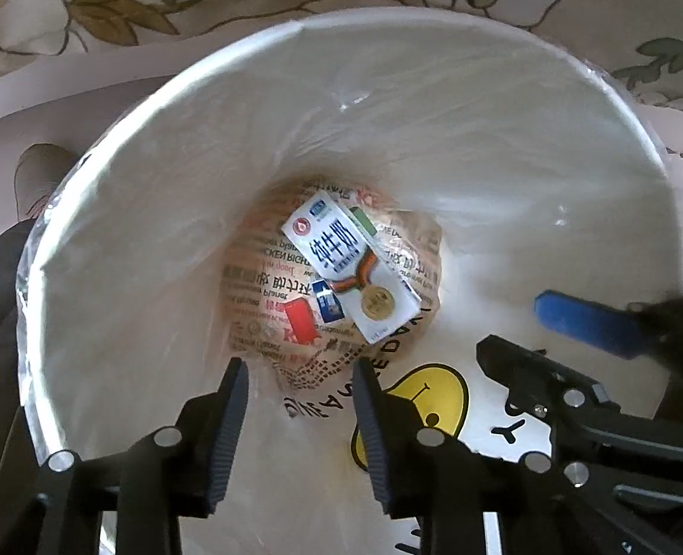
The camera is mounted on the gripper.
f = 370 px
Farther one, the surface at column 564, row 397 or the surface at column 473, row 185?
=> surface at column 473, row 185
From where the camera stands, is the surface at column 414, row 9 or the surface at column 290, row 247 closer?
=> surface at column 414, row 9
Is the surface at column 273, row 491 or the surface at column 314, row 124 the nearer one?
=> surface at column 314, row 124
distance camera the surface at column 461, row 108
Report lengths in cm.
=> 12.5
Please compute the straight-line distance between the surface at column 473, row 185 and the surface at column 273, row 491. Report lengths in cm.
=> 21.3
